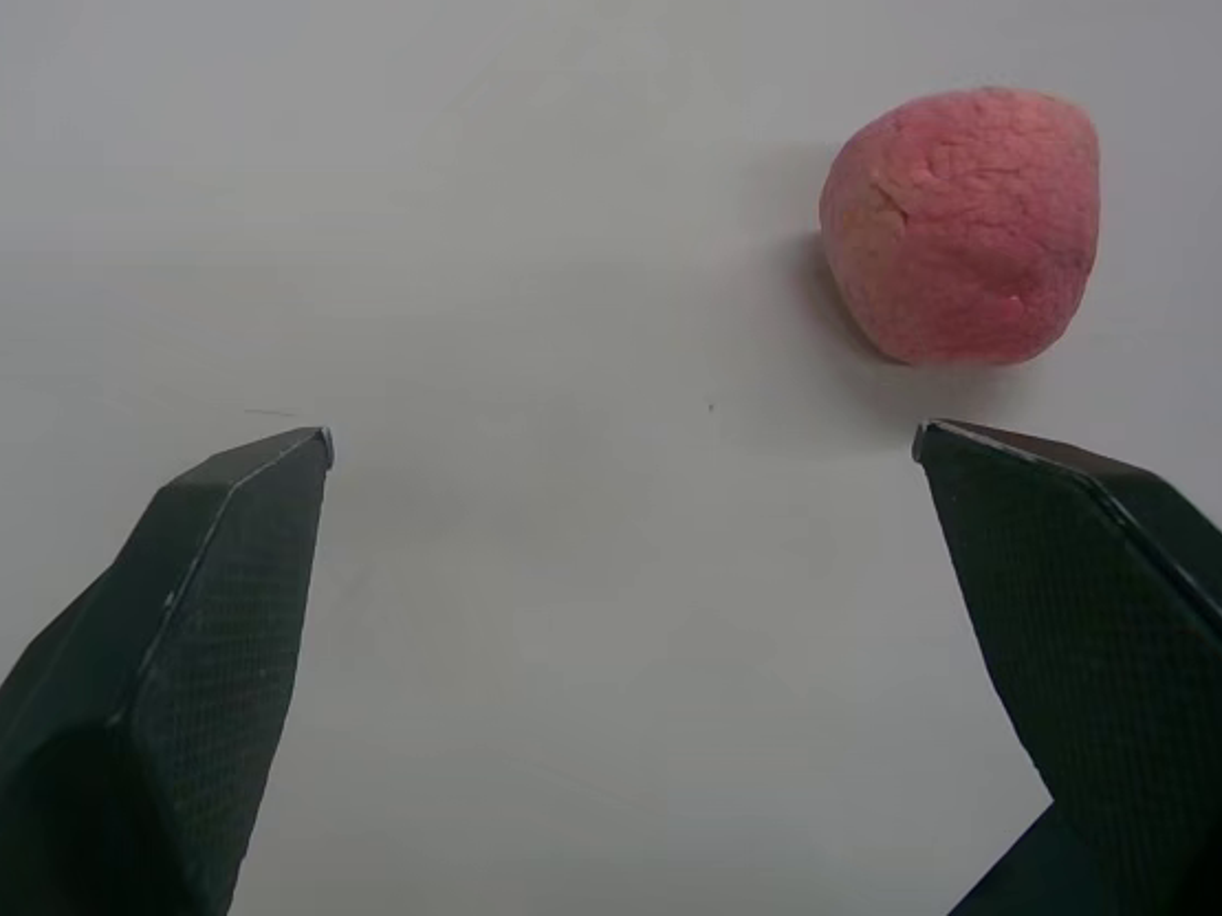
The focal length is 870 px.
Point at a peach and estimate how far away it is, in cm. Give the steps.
Location: (965, 225)
Edge pixels: (820, 226), (1099, 226)
Size in the image = 1099 - 820 = 279 px
Physical size: about 5.7 cm
Distance = focal length * physical size / size in the image = 870 * 5.7 / 279 = 17.8 cm
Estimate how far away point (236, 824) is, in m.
0.069
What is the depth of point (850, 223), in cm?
19.9
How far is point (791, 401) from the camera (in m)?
0.210
